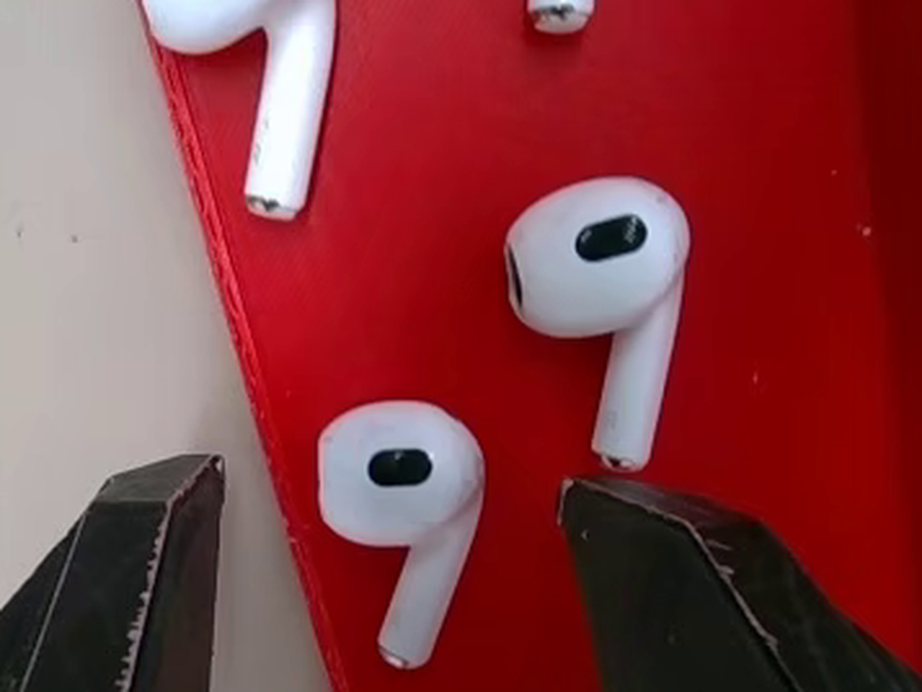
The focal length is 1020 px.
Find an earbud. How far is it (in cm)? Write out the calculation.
Position in the image: (399, 463)
Opposite edges: (337, 534), (473, 534)
Span in pixels = 473 - 337 = 136 px
Actual span: about 1.5 cm
Distance = focal length * actual span / span in pixels = 1020 * 1.5 / 136 = 11.2 cm
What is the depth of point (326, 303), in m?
0.11
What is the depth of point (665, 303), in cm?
10.5
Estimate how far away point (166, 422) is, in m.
0.12
